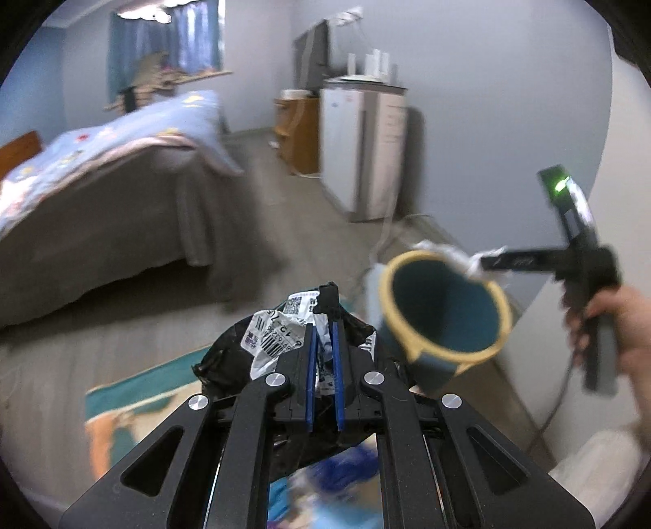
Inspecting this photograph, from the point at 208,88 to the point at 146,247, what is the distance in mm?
2669

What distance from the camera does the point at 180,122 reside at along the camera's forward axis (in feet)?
1.735

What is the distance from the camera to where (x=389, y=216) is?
3.511 feet

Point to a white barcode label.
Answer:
[273,334]

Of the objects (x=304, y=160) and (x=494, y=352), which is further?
(x=304, y=160)

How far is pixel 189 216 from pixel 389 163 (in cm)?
78.1

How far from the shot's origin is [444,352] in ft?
1.038

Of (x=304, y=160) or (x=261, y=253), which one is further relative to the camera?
(x=304, y=160)

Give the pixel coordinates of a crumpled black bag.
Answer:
(228,358)

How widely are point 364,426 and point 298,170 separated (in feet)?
5.257

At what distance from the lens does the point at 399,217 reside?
3.664 ft

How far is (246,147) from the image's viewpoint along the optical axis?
2143 mm

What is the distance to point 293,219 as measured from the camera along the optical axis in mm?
1095

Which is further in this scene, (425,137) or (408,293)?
(425,137)

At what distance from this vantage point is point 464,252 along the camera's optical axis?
2.727ft

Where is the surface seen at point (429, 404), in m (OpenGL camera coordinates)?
(0.034, -0.045, -0.069)

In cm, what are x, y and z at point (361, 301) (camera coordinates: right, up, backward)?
(10.7, -9.9, -75.0)

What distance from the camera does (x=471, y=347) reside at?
0.470 meters

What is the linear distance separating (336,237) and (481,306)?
657 millimetres
